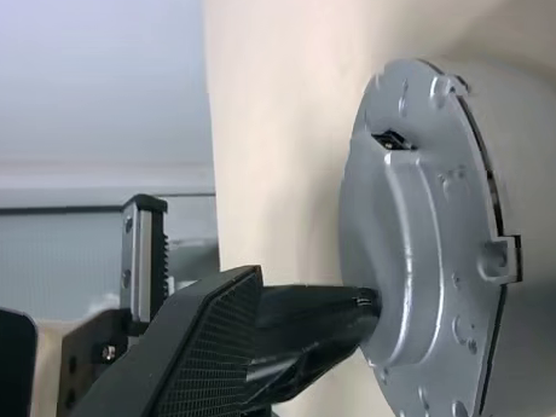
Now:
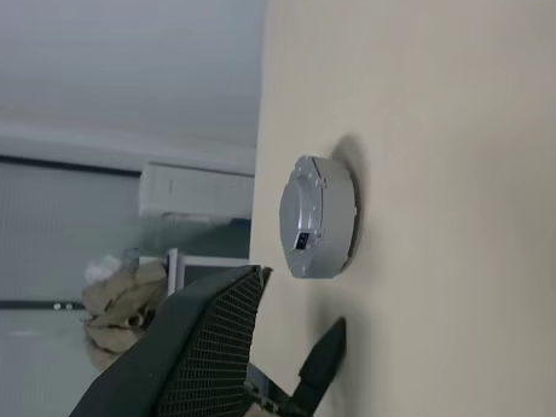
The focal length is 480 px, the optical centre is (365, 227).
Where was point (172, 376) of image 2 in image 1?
on the gripper
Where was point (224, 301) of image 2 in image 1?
on the gripper
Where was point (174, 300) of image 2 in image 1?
on the gripper
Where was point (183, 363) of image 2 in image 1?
on the gripper
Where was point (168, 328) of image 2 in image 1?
on the gripper
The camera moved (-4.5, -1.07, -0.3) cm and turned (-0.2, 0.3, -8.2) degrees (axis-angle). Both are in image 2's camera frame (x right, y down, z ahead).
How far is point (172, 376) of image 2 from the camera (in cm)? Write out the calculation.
Same point in image 1: it moves with the camera, so can't triangulate
Estimated depth ≈ 6.1 cm
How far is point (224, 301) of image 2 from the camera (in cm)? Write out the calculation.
Same point in image 1: it moves with the camera, so can't triangulate
Estimated depth ≈ 7.8 cm
